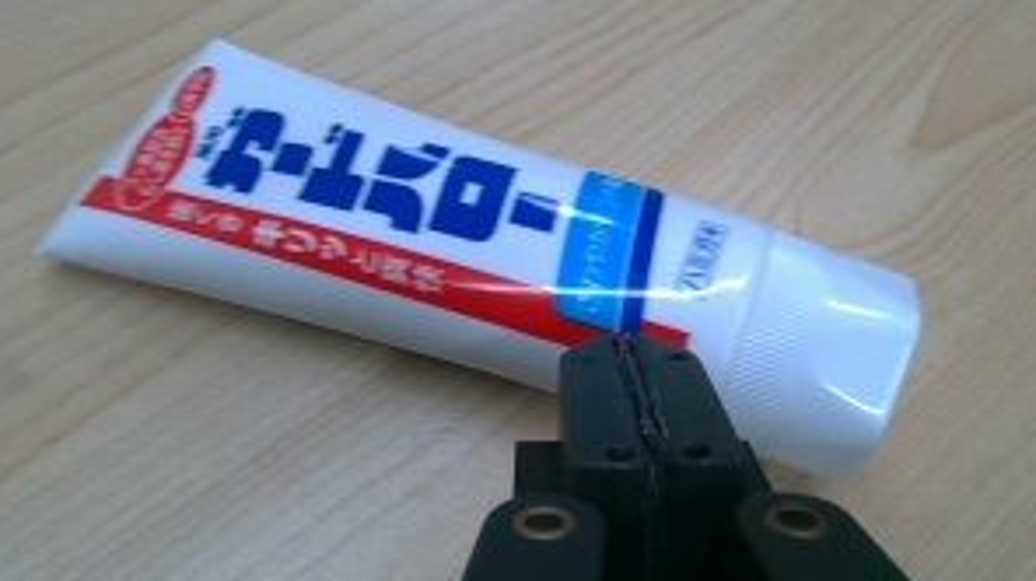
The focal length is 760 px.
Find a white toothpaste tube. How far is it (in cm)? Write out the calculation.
Position in the image: (288, 197)
Endpoints: (124, 146), (905, 367)
Size in pixels = √((905 - 124)² + (367 - 146)²) = 812 px
Real size ≈ 14.6 cm
Distance from the camera = focal length × real size / size in pixels = 760 × 14.6 / 812 = 13.7 cm
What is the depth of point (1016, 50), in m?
0.19
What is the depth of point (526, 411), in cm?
14.6
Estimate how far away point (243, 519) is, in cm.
13.4
